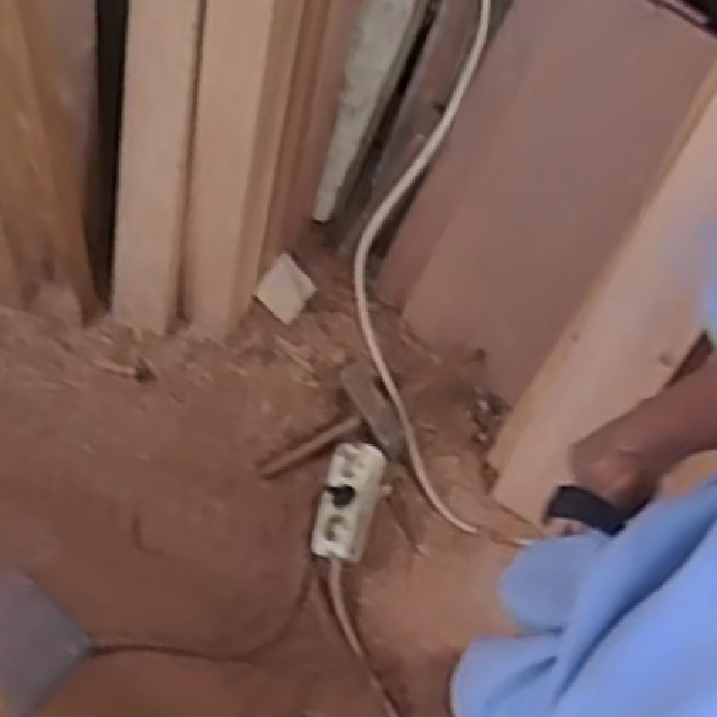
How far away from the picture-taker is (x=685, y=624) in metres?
0.353

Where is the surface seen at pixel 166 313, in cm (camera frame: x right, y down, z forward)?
(-28.8, -6.8, 159.3)

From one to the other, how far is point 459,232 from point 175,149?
15.98 inches

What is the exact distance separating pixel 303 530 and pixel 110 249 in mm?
492

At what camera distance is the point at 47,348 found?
61.81 inches

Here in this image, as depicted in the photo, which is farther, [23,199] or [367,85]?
[367,85]

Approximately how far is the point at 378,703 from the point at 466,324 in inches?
20.96

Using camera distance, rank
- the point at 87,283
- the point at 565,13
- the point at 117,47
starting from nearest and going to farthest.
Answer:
the point at 565,13
the point at 117,47
the point at 87,283

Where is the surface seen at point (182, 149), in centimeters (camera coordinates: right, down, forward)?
(-24.3, -28.8, 146.1)

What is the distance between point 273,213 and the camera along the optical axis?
1.635 m

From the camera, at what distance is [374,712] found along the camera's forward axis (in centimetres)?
138.0

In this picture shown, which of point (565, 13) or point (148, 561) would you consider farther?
point (148, 561)

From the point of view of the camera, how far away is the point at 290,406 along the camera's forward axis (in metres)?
1.545

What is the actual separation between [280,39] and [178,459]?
587 mm

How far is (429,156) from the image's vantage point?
4.507ft

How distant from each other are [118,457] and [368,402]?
362 millimetres

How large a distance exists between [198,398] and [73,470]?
0.204 meters

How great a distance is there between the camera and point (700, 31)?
1.180 meters

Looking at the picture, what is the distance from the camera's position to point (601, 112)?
1260mm

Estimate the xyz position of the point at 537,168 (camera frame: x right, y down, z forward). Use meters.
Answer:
(0.223, -0.238, 1.346)

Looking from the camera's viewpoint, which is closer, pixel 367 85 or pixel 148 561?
pixel 148 561

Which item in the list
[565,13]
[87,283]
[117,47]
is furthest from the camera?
[87,283]

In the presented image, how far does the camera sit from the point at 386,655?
1.395 metres
